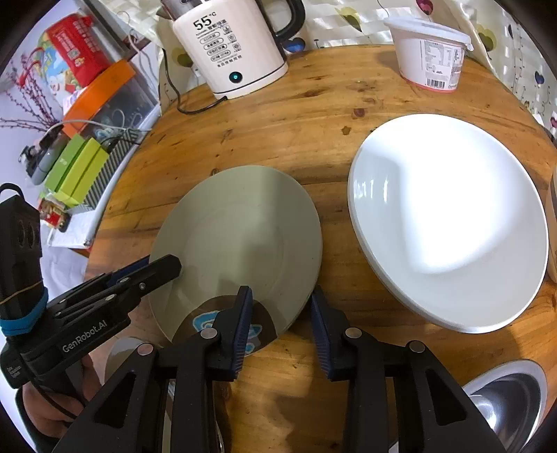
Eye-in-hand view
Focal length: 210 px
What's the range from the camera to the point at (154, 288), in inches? I'd estimate 5.3 inches.
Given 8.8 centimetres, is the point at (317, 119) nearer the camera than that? No.
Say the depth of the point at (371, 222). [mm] About 77 millimetres.
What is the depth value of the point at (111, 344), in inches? That's 6.8 inches.
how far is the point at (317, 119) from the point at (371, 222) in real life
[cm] The distance is about 17.1 centimetres.
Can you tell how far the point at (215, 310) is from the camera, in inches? That's 5.4 inches.
